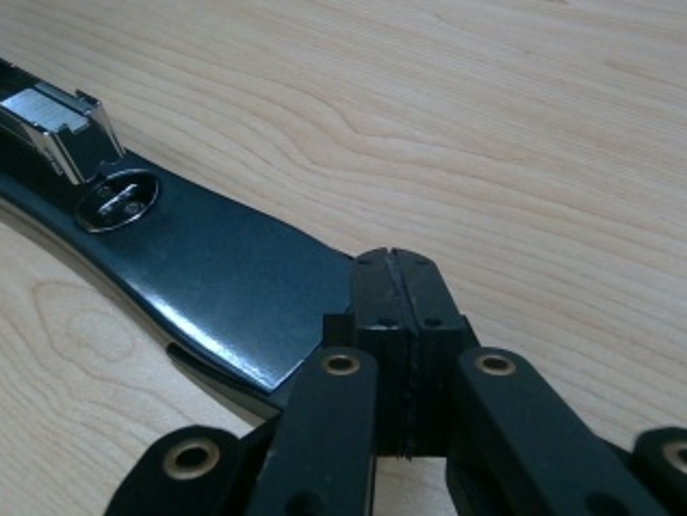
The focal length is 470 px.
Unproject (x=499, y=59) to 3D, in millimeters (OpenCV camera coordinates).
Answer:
(75, -95, 225)

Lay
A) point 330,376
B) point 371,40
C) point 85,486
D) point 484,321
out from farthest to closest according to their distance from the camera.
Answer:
point 371,40
point 484,321
point 85,486
point 330,376

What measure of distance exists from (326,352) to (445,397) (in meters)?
0.021

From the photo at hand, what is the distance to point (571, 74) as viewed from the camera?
214mm

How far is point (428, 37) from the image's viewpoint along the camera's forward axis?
24.0 centimetres

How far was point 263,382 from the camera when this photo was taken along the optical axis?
0.363 feet

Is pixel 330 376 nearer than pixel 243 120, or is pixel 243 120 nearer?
pixel 330 376

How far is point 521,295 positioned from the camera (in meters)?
0.141

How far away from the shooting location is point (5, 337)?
0.459ft

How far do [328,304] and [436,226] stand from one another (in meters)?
0.063

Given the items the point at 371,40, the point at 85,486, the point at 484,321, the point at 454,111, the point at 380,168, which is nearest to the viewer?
the point at 85,486

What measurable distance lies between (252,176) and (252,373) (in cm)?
8.9

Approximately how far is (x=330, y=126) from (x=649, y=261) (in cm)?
12.7

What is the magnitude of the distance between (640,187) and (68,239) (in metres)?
0.193

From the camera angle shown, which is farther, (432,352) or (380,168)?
(380,168)

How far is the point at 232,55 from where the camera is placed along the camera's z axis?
0.238 meters

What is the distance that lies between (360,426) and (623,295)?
0.380ft

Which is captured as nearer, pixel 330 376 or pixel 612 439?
pixel 330 376

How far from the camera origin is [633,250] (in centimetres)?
15.0

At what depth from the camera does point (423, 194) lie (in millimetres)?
170

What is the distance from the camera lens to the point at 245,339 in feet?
0.390

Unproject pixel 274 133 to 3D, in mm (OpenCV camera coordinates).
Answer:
(-29, -52, 196)

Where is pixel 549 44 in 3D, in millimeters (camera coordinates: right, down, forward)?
(103, -107, 232)
